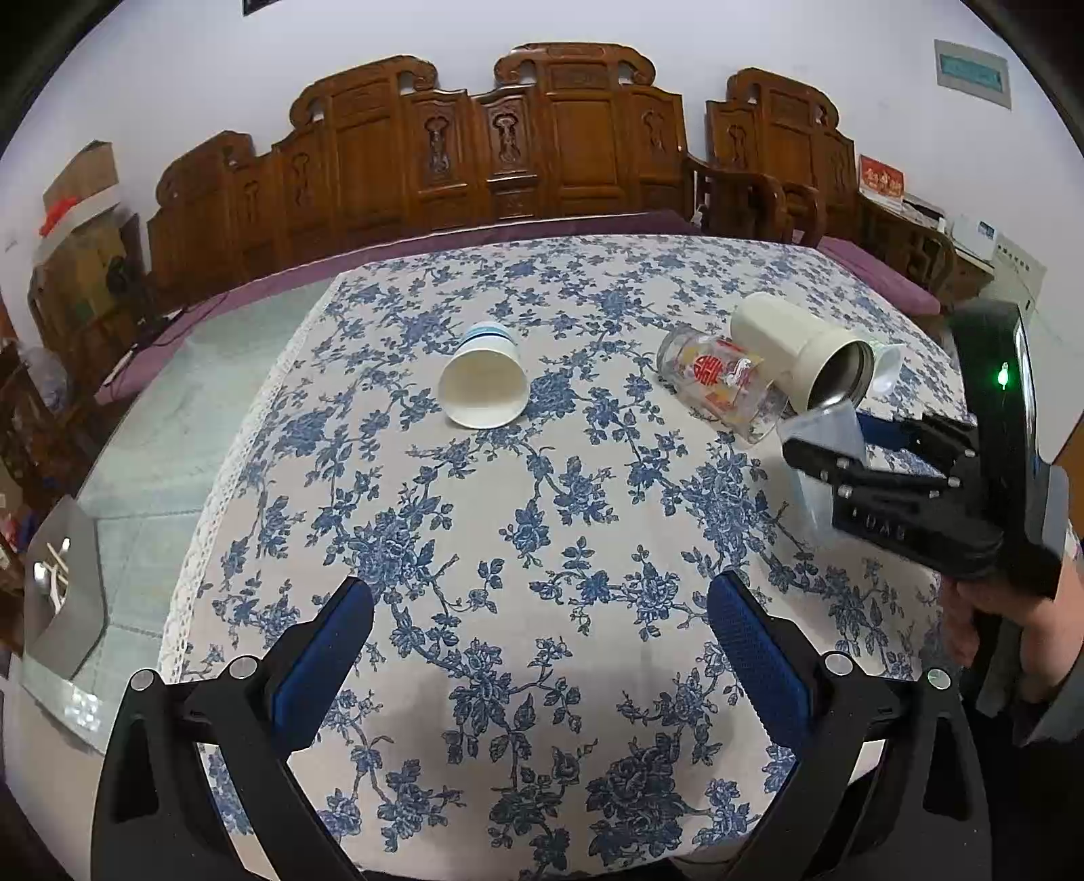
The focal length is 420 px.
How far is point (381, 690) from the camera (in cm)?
19.3
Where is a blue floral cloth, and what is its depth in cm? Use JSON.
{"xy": [543, 707], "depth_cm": 18.7}
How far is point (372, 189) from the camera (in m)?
1.059
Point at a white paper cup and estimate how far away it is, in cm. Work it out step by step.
Pixel: (483, 390)
Edge pixels: (451, 358), (527, 401)
Apparent size = √((527 − 451)² + (401 − 358)²) = 87 px
Actual size ≈ 6.7 cm
Depth = focal length × actual size / apparent size = 420 × 6.7 / 87 = 32.3 cm
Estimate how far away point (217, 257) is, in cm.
107.0
